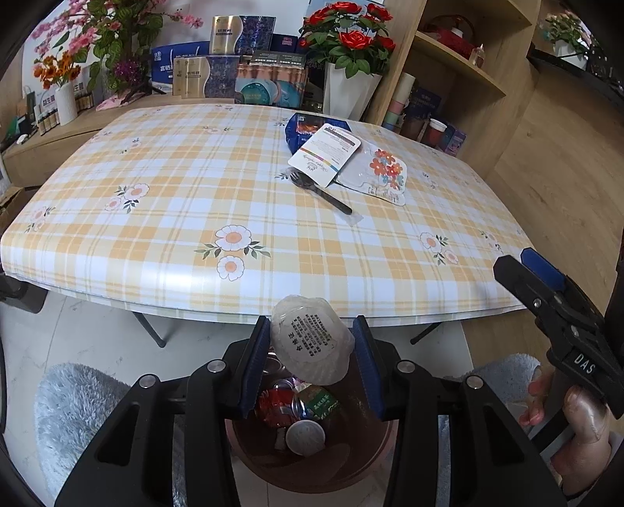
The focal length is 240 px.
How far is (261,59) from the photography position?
56.9 centimetres

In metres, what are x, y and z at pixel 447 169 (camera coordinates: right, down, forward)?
(0.388, -0.255, 0.568)

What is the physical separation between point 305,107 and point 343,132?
1.508ft

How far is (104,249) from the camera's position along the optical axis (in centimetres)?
19.2

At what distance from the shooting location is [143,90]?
628mm

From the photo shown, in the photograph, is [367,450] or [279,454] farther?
[279,454]

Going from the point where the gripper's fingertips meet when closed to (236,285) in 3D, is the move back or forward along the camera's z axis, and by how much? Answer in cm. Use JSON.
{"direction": "forward", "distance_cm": 8.5}

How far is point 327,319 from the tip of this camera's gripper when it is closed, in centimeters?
1.6

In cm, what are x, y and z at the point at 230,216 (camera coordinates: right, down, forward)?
(-9.2, -5.0, 26.3)

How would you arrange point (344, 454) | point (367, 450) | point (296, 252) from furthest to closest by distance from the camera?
point (344, 454), point (367, 450), point (296, 252)

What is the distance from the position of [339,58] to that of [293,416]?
33.57 inches

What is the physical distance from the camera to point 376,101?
0.613 meters

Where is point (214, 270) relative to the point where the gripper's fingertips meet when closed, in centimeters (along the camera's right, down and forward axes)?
(-9.0, -2.5, 8.4)

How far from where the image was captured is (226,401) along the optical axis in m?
0.061

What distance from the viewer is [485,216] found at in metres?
0.446

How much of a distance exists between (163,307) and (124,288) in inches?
1.94

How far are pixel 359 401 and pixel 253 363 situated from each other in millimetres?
415

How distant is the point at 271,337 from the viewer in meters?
0.119

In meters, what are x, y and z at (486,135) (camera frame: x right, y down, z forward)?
(0.648, -0.455, 0.619)

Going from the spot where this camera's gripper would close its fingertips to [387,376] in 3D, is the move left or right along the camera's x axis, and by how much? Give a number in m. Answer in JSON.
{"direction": "right", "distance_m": 0.026}

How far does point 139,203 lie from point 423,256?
0.378 metres

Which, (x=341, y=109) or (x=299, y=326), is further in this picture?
(x=341, y=109)

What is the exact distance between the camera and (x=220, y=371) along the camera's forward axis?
0.232 feet

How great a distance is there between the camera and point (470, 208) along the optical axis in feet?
1.457

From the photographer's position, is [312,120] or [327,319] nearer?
[327,319]

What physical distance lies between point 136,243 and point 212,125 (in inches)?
13.42

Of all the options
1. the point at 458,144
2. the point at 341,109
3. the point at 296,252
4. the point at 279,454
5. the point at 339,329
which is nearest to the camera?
the point at 339,329
